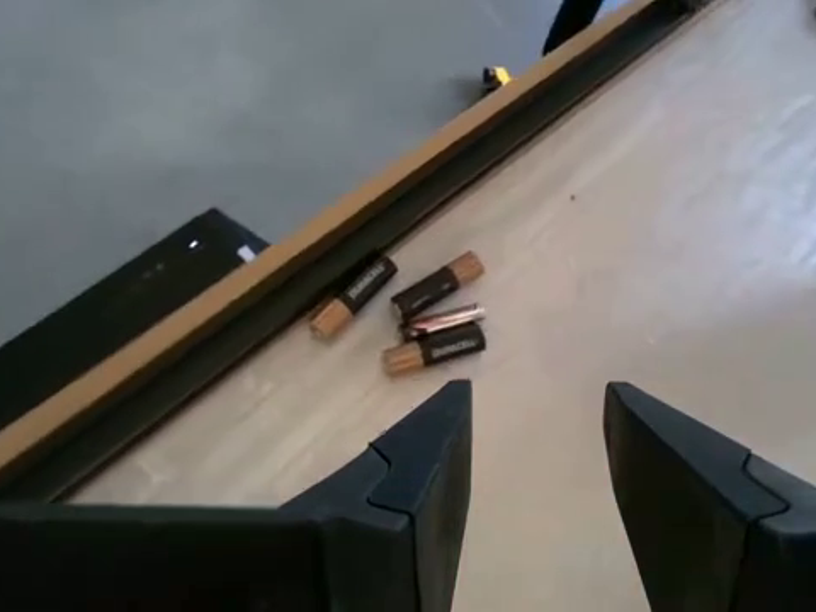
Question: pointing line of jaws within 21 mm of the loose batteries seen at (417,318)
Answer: No

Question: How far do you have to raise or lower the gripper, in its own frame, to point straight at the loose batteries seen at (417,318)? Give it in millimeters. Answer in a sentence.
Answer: The up/down move of the end effector in its own frame that lines it up with the loose batteries seen at (417,318) is 38 mm down.

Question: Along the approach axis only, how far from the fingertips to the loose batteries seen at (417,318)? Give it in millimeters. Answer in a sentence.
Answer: The axial distance from the jaws to the loose batteries seen at (417,318) is 150 mm.

